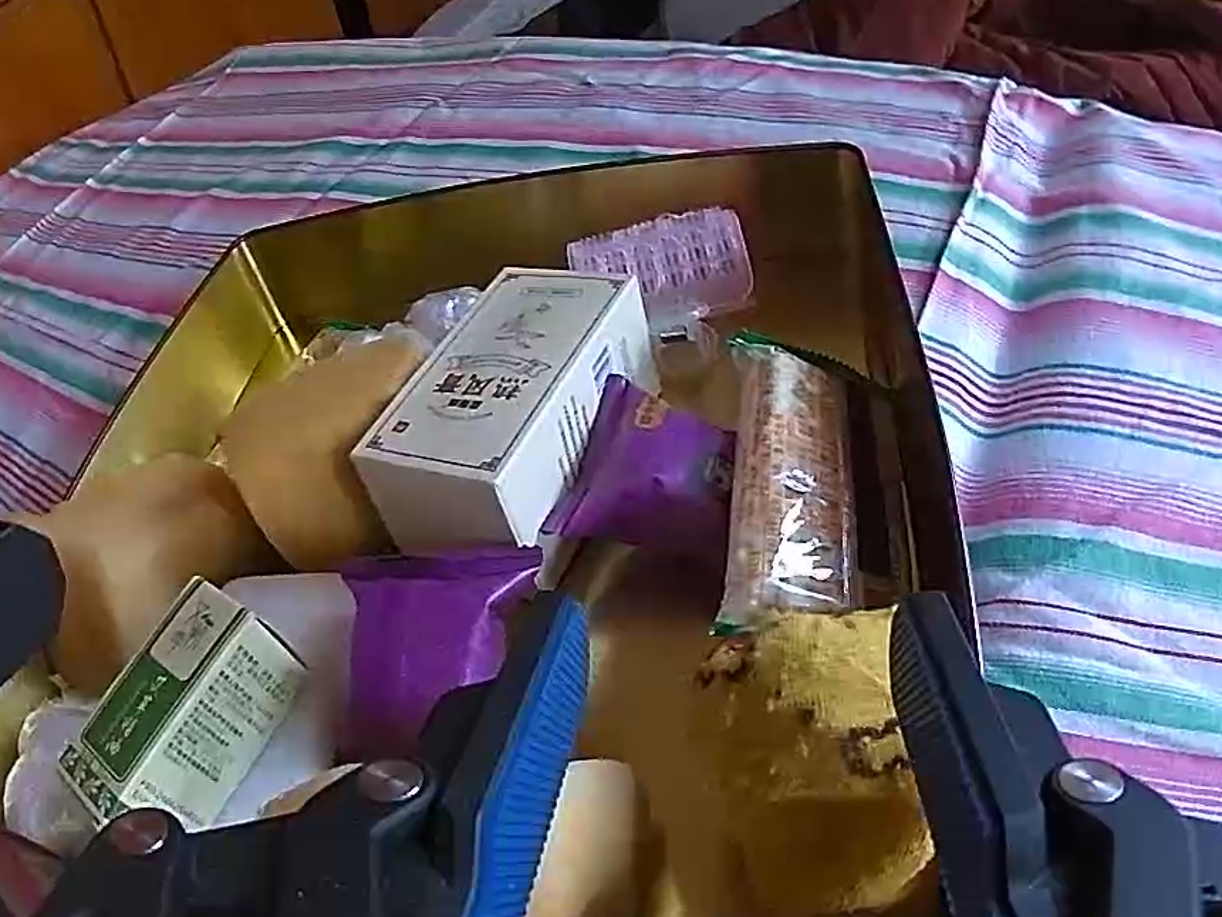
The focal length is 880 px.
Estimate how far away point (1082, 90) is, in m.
0.500
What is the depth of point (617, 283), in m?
0.277
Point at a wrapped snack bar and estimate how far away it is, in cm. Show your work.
Location: (792, 496)
Opposite edges: (731, 489), (854, 496)
Size in pixels = √((854 − 731)² + (496 − 489)²) = 123 px
Actual size ≈ 3.2 cm
Distance from the camera = focal length × actual size ÷ size in pixels = 880 × 3.2 ÷ 123 = 22.9 cm
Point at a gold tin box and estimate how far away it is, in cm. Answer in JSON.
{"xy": [529, 205], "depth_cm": 34.2}
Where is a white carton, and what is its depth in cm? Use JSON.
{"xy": [507, 411], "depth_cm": 23.2}
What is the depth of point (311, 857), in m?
0.064
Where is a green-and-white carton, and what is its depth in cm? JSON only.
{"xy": [181, 717], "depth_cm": 16.6}
